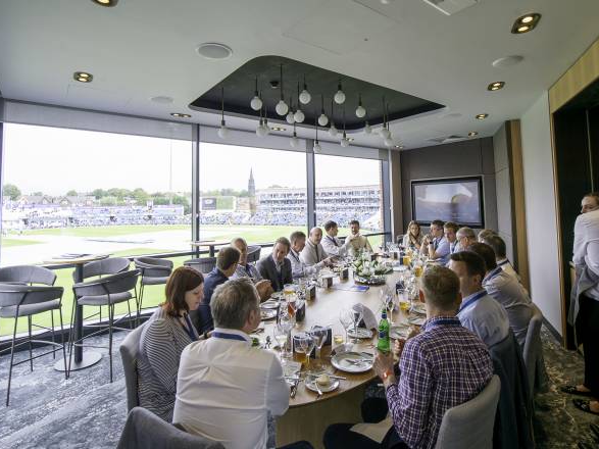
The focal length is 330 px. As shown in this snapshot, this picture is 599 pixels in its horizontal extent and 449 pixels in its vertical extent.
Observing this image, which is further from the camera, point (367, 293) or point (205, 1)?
point (367, 293)

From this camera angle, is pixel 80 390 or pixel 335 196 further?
pixel 335 196

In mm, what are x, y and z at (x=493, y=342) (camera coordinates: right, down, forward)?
(973, 592, 1649)

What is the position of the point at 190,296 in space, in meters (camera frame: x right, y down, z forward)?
(-0.59, 0.39, 1.74)

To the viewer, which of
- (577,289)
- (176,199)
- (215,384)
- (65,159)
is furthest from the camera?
(176,199)

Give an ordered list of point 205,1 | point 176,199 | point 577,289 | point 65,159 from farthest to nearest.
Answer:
point 176,199 → point 65,159 → point 577,289 → point 205,1

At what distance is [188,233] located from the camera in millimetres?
5317

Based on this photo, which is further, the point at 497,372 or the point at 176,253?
the point at 176,253

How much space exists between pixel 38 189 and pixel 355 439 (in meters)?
4.80

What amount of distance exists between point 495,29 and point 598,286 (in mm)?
2206

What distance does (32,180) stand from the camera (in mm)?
4149

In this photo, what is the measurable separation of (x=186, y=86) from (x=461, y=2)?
274 centimetres

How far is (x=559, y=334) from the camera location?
396cm

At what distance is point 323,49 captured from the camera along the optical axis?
2.81 meters

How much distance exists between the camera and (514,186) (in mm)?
5369

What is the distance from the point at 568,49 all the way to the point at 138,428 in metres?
4.13

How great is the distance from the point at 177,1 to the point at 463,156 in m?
6.92

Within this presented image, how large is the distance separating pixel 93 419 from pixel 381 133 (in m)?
4.32

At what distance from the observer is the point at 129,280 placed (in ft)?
11.0

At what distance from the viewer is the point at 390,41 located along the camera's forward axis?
8.96 feet

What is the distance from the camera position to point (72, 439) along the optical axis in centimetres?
231

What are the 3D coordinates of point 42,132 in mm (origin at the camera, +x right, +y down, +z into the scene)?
(-3342, -1199, 4178)

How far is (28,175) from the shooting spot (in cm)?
409
